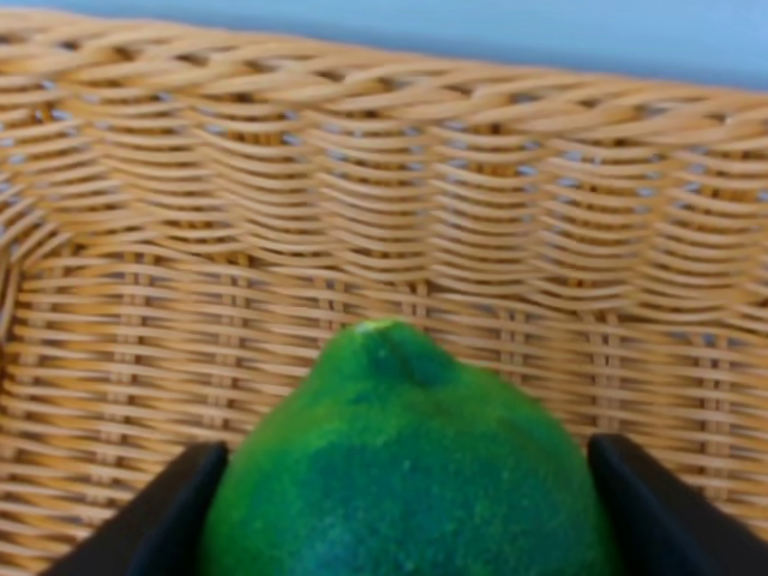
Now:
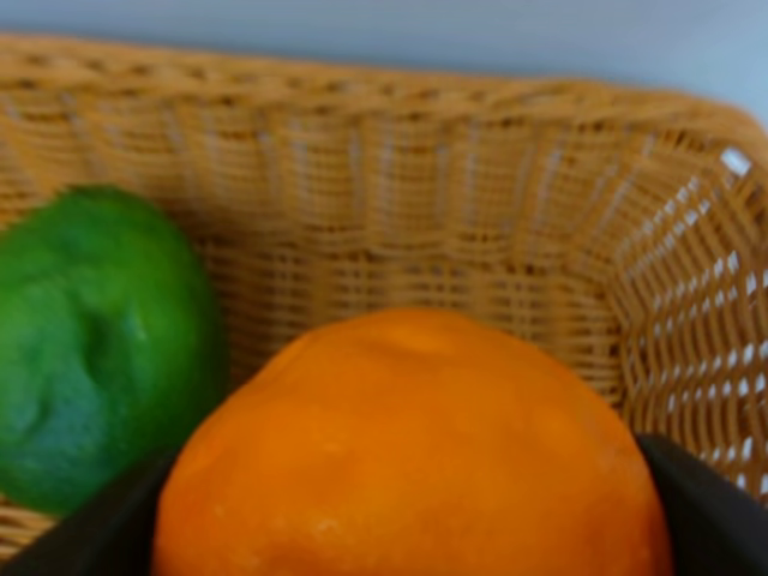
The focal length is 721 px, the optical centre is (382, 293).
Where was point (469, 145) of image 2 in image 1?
out of view
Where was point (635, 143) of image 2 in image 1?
out of view
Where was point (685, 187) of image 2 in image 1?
out of view
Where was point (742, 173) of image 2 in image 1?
out of view
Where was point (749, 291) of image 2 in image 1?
out of view
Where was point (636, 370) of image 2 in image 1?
out of view
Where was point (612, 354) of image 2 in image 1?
out of view
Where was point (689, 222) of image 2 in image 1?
out of view
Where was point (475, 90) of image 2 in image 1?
out of view
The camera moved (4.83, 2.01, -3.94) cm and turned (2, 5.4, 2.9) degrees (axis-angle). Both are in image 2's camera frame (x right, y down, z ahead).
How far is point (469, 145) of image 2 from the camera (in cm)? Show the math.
Match in image 1: out of view, so can't triangulate
Depth ≈ 20.4 cm
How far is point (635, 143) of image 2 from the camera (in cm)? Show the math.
Match in image 1: out of view, so can't triangulate
Depth ≈ 20.2 cm
